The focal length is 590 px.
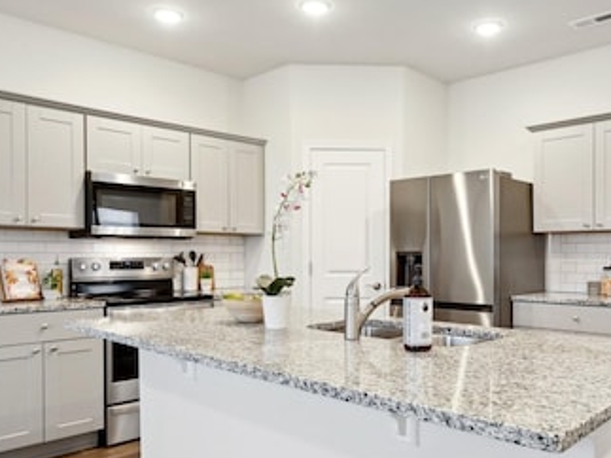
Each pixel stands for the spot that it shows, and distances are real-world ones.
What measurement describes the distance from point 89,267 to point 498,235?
2.81 metres

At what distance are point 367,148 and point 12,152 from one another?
8.04ft

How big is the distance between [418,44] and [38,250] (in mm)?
2993

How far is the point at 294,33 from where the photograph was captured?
421 cm

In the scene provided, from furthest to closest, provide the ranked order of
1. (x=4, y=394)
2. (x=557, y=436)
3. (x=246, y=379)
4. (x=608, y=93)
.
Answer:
(x=608, y=93)
(x=4, y=394)
(x=246, y=379)
(x=557, y=436)

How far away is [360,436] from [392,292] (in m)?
0.50

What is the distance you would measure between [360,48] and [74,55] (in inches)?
79.2

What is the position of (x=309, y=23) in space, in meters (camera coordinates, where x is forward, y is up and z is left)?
(4.04, 1.35, -0.04)

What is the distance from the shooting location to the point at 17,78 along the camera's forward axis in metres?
4.14

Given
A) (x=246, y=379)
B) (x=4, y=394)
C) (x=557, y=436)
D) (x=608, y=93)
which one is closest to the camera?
(x=557, y=436)

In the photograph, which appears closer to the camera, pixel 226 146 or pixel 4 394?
pixel 4 394

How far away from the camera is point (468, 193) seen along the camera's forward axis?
407 centimetres

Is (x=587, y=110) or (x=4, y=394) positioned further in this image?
(x=587, y=110)

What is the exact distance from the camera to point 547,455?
1.25 metres

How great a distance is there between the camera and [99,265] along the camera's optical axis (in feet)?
14.1

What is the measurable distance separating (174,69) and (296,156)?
1.20m

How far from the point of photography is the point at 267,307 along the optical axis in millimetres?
2345

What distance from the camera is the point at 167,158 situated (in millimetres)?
4492

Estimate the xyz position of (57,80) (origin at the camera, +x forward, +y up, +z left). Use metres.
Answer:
(4.33, 1.00, 1.67)

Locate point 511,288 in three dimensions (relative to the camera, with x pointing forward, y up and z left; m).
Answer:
(4.03, -0.42, -1.46)

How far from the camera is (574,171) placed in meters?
4.02

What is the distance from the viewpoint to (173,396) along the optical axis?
2.53 meters

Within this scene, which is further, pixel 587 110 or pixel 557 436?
pixel 587 110
